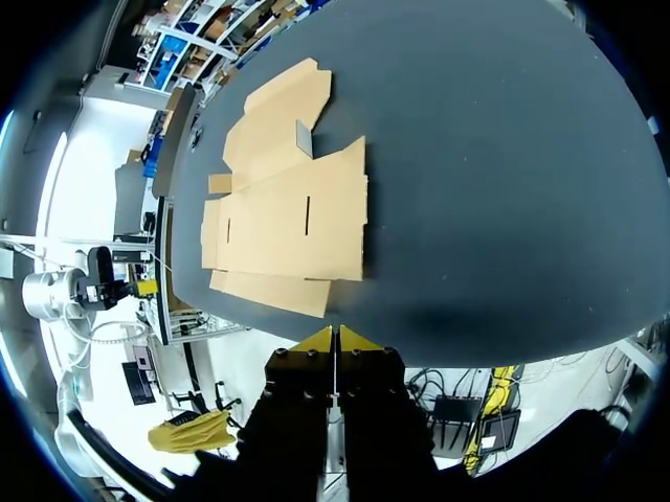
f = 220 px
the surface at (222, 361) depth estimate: 1995 mm
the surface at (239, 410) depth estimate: 1867 mm
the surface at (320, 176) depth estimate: 235 mm
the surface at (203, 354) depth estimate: 2363 mm
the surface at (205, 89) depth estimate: 2197 mm
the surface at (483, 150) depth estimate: 140 mm
